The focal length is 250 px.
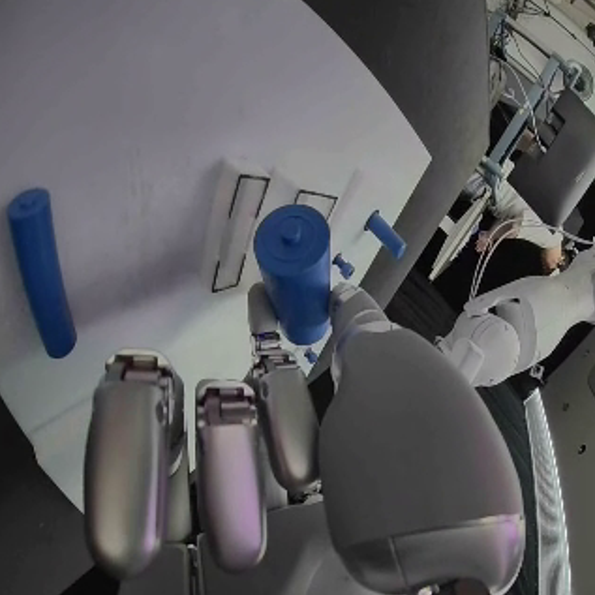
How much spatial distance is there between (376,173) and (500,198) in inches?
59.72

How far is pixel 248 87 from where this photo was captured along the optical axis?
9.6 centimetres

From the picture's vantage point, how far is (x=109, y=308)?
102 mm

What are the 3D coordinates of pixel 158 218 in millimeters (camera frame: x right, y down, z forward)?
(-60, -29, 101)

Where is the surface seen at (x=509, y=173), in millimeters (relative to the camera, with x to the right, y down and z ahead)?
(1121, -605, 1029)

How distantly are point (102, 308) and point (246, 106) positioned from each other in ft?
0.314

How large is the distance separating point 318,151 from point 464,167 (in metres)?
0.465

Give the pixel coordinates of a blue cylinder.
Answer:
[295,271]

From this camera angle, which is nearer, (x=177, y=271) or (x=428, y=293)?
(x=177, y=271)

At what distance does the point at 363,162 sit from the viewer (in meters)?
0.186

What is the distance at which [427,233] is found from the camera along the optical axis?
21.43 inches

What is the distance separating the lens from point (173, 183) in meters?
0.097

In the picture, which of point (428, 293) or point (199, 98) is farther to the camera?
point (428, 293)

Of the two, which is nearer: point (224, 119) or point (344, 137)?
point (224, 119)

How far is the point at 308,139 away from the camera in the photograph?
0.137 m

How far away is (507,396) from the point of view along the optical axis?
6.430 ft

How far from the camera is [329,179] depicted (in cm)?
17.0

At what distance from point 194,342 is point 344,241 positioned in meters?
0.151
